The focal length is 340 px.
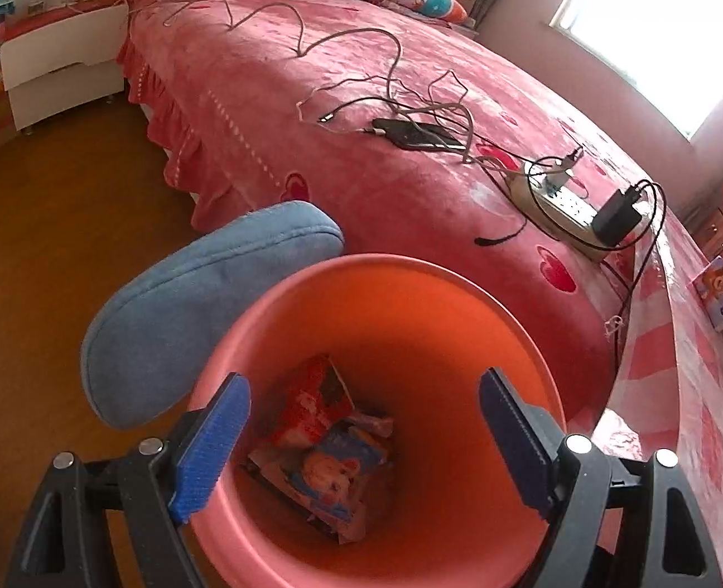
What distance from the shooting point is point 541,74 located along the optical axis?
6.685 ft

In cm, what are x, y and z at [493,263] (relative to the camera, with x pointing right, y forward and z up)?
(12.2, 29.9, 2.7)

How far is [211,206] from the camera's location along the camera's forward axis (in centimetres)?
54.0

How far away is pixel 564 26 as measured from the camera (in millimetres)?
1751

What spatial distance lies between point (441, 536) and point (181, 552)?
0.25m

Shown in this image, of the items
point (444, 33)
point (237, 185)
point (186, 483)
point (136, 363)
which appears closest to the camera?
point (186, 483)

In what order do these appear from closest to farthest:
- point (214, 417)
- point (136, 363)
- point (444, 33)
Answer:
point (214, 417), point (136, 363), point (444, 33)

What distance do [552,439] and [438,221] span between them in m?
0.27

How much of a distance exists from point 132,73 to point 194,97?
580 millimetres

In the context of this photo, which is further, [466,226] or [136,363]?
[466,226]

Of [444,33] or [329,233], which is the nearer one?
[329,233]

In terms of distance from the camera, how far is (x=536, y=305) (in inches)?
11.08

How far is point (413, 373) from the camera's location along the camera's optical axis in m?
0.29

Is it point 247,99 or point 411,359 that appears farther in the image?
point 247,99

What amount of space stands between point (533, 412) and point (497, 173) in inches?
16.72

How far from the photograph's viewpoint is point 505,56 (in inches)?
84.72

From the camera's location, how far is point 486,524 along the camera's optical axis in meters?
0.19

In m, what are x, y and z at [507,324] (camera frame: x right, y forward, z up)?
(0.100, 0.220, -0.021)

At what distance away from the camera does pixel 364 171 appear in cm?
35.0

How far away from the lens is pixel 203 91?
1.548ft

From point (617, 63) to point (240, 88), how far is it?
9.456ft

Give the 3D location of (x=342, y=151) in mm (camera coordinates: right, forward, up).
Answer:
(-21, 360, 159)

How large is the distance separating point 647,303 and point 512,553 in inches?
9.90
